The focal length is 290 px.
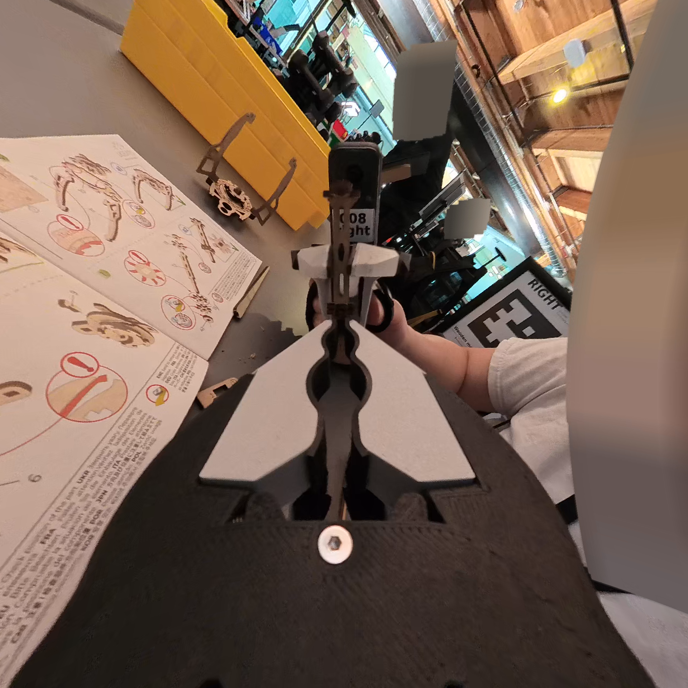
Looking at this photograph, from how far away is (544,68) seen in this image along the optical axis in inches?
138.41

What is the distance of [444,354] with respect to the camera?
15.65 inches

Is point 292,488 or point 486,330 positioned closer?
point 292,488

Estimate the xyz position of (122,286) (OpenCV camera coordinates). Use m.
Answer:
(-0.117, -0.030, 0.152)

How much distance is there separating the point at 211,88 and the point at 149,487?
1.440 ft

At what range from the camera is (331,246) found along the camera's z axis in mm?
137

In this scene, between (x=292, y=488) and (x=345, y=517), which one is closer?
(x=292, y=488)

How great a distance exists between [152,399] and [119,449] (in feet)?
0.07

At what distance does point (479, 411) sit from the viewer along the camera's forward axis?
1.383 ft

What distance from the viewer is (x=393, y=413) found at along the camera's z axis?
8.0 centimetres

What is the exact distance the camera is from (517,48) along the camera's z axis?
4.23m

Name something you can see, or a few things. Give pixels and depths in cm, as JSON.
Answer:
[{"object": "small gear", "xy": [338, 308], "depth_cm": 14.1}, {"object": "yellow bin", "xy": [223, 93], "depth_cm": 33.6}, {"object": "open instruction booklet", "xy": [93, 297], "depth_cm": 12.8}, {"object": "partly built wooden assembly", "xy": [230, 193], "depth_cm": 30.0}, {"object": "thin wooden lever", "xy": [340, 257], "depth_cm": 13.7}]

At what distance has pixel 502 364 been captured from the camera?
0.38 m

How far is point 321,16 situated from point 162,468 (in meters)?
6.75

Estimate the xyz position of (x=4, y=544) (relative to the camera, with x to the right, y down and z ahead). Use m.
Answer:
(-0.088, 0.052, 0.075)

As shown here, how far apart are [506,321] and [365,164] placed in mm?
670

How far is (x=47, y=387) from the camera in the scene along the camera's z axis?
3.72 inches
